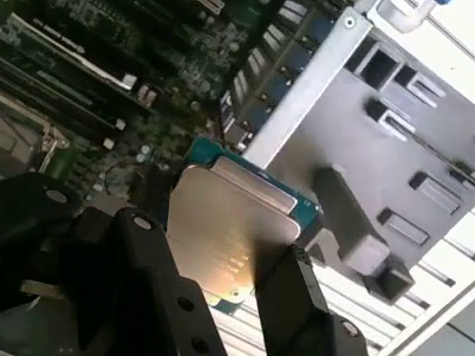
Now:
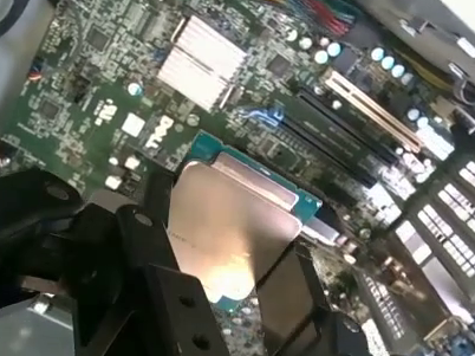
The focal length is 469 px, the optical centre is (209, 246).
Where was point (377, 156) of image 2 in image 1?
[190, 25]
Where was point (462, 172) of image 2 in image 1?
[265, 35]
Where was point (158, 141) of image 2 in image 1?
out of view
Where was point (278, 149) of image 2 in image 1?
[98, 18]
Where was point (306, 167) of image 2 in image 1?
[126, 36]
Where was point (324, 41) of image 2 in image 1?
out of view
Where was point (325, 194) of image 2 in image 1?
[150, 65]
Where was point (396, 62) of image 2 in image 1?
out of view
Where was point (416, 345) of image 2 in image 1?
hidden
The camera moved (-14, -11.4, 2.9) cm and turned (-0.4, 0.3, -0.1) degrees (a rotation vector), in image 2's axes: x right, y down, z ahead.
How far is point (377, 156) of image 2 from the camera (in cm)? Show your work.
Match in image 1: (190, 25)
Lens distortion: small
Without the rotation = (190, 25) rotated by (0.4, -0.3, 0.1) degrees = (188, 21)
Disparity in x = 188 - 377 = -189 px
Pixels from centre = 188 - 209 = -21 px
Depth = (focal length × move right - pixels from centre × move ahead) / disparity = (469 × (-14) - (-21) × 2.9) / (-189) = (-6566 - (-60.9)) / (-189) = -6505.1 / (-189) = 34.4 cm
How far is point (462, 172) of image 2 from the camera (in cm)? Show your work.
Match in image 1: (265, 35)
Lens distortion: small
Without the rotation = (265, 35) rotated by (0.4, -0.3, 0.1) degrees = (263, 31)
Disparity in x = 263 - 462 = -199 px
Pixels from centre = 263 - 209 = 54 px
Depth = (focal length × move right - pixels from centre × move ahead) / disparity = (469 × (-14) - 54 × 2.9) / (-199) = (-6566 - 156.6) / (-199) = -6722.6 / (-199) = 33.8 cm
